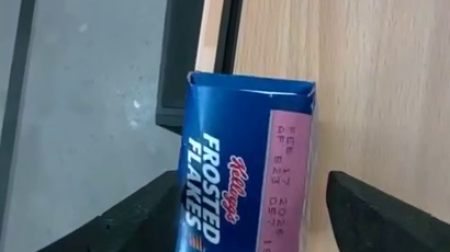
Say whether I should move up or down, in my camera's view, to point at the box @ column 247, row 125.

Up.

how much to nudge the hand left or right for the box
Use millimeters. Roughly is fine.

Left: 3 mm.

